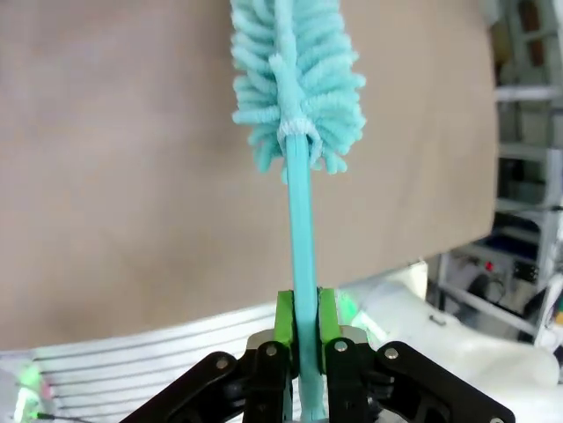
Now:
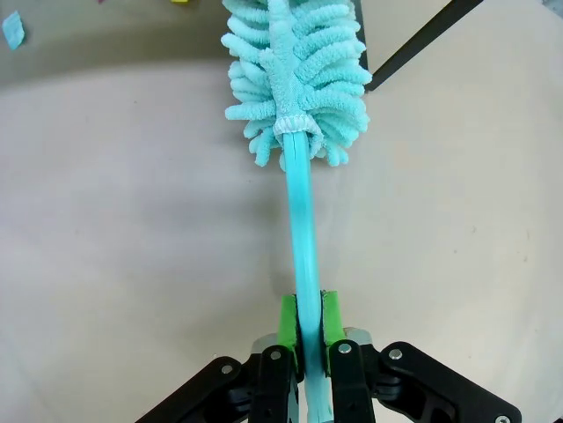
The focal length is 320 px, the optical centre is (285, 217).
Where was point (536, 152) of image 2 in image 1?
[420, 20]
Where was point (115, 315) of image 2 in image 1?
[157, 117]
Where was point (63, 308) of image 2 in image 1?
[116, 122]
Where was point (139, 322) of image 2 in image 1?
[174, 118]
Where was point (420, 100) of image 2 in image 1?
out of view
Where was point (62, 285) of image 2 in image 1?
[116, 105]
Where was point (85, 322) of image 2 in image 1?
[134, 127]
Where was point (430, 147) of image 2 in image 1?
[341, 11]
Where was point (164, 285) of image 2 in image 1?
[190, 91]
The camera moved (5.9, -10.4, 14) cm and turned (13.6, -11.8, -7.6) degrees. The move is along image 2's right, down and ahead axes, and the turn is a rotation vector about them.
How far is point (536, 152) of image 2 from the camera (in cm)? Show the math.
In image 1: (420, 20)
Lens distortion: too large to triangulate
Depth by eye ~ 25.2 cm
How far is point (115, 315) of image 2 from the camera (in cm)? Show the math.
In image 1: (157, 117)
Lens distortion: too large to triangulate
Depth by eye ~ 18.7 cm
